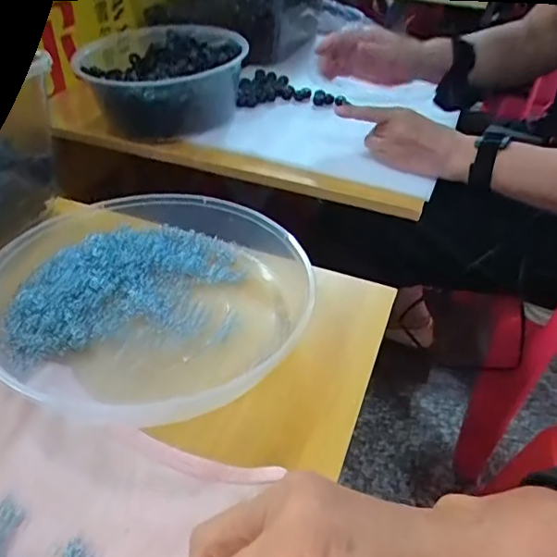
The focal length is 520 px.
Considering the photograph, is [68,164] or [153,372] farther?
[68,164]

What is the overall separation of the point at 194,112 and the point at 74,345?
410 mm

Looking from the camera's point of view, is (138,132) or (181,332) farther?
(138,132)

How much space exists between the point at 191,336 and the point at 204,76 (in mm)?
410

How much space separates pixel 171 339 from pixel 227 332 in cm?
4.0

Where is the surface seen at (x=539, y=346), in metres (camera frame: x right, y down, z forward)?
(0.352, 0.092, 0.694)

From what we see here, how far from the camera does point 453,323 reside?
3.350ft

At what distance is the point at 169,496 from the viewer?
286mm

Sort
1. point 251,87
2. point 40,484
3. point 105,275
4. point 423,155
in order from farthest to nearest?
point 251,87 > point 423,155 > point 105,275 > point 40,484

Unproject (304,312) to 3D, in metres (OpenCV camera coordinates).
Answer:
(0.019, 0.024, 0.374)

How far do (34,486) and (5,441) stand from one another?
0.037 metres

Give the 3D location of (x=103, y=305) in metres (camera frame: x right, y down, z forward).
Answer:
(-0.131, 0.020, 0.384)

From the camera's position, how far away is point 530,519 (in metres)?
0.228

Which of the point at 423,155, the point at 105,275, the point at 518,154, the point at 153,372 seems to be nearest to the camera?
the point at 153,372

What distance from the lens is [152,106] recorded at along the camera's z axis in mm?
649

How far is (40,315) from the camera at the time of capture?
36.7cm

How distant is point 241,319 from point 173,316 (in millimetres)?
51

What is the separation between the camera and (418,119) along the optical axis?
579 mm

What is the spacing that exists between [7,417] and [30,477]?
0.045 metres

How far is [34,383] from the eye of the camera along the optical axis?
0.335m

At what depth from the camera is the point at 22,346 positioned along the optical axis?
35.0 centimetres

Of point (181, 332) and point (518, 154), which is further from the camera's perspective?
point (518, 154)

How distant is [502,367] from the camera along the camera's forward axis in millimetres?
736
